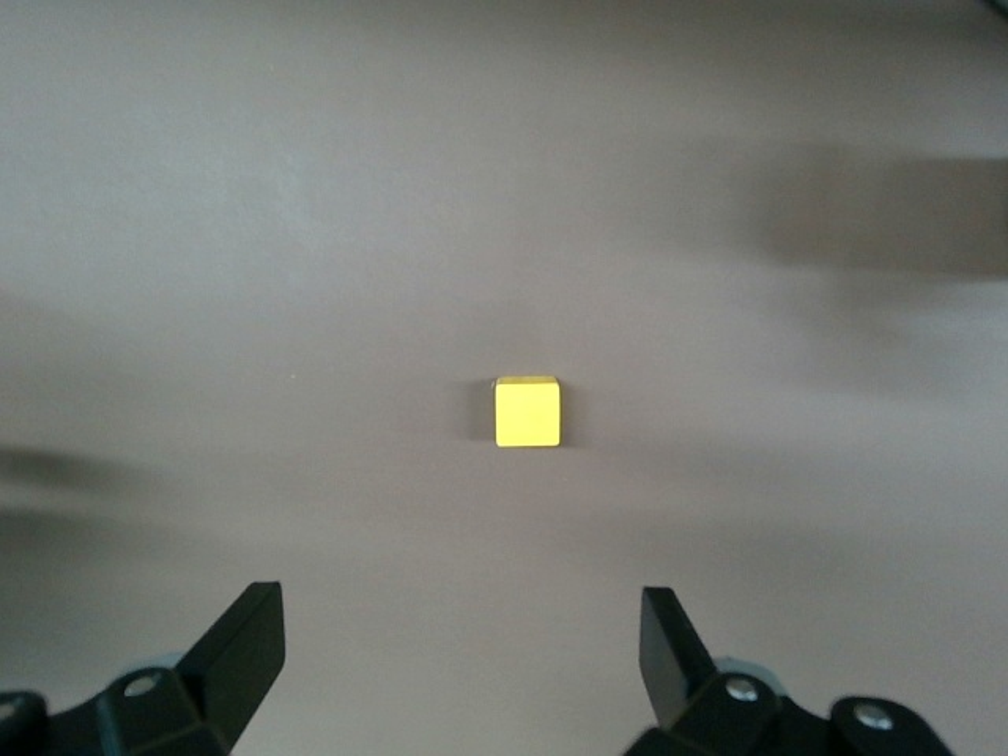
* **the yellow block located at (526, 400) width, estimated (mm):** 49
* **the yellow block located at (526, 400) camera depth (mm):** 470
